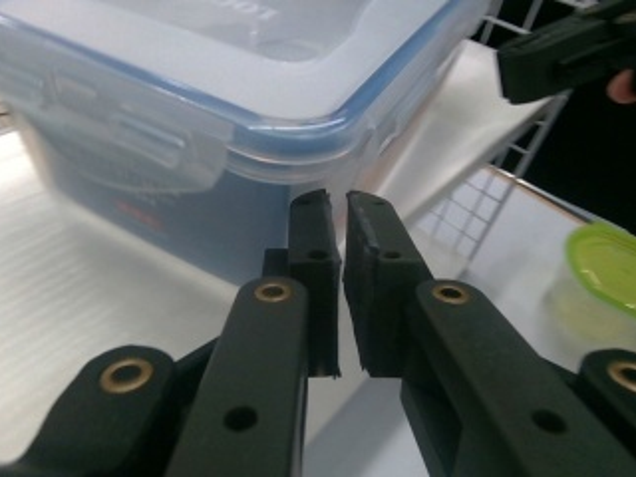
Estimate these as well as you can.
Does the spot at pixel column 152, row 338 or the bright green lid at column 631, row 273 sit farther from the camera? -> The bright green lid at column 631, row 273.
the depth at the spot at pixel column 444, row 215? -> 48.1 centimetres.
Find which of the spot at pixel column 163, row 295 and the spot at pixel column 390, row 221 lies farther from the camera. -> The spot at pixel column 163, row 295.
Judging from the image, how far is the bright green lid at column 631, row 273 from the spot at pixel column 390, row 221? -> 37.4 centimetres.
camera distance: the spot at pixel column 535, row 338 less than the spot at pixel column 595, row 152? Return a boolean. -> True
